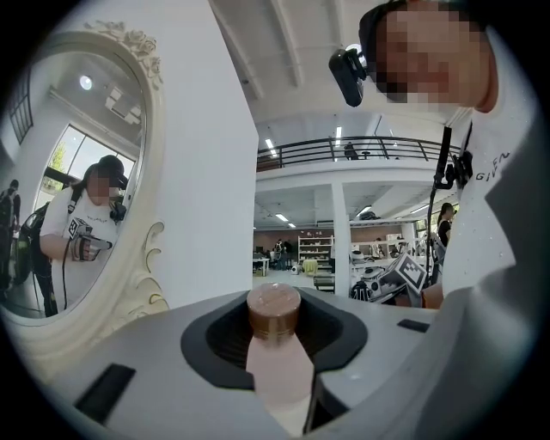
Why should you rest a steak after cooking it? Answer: Resting lets the juices settle back into the meat so fewer run out when you slice it.
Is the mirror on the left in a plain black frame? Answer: No, its frame is cream-coloured and ornately carved.
Okay, how far behind the spot at x=187, y=241 does the railed mezzanine @ x=370, y=154 sit? Measure in metres. Use a full sentence. Answer: How much farther the railed mezzanine @ x=370, y=154 is than the spot at x=187, y=241 from the camera: 2.14m.
Estimate the distance that separates the spot at x=284, y=235 and the railed mezzanine @ x=370, y=154. Measure in metres. Use a full sentence. Answer: The straight-line distance between the spot at x=284, y=235 and the railed mezzanine @ x=370, y=154 is 4.79m.
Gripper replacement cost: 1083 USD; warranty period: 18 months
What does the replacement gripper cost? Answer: 1083 USD
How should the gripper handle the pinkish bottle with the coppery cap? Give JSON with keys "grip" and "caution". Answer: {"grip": "close gently around the sides and keep it steady", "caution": "avoid squeezing hard or twisting the cap loose"}
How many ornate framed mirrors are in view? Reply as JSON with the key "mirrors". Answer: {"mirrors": 1}
